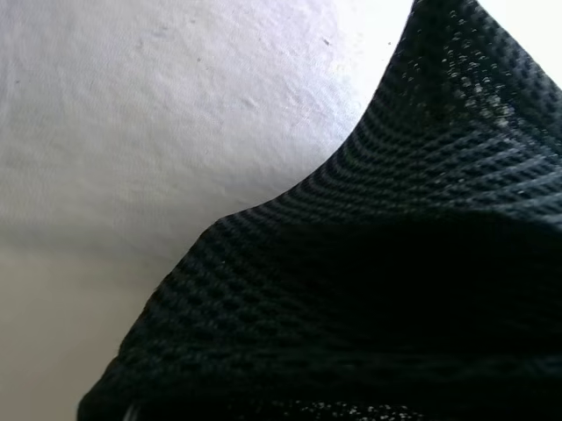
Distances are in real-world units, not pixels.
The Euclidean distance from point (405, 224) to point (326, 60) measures nine centimetres.
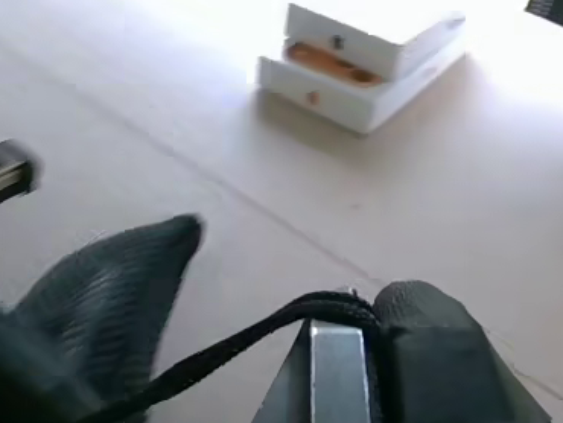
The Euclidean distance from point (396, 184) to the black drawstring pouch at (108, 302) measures twenty-one centimetres.
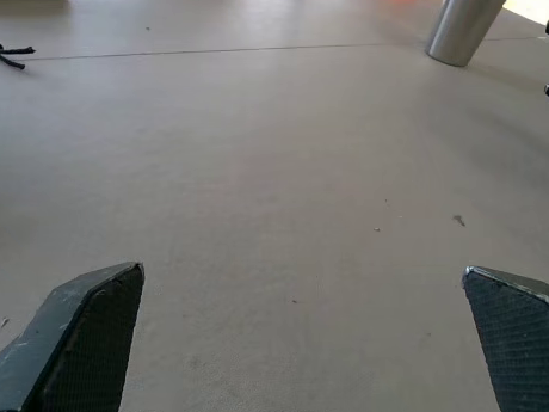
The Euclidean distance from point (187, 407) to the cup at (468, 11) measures forty-six centimetres.
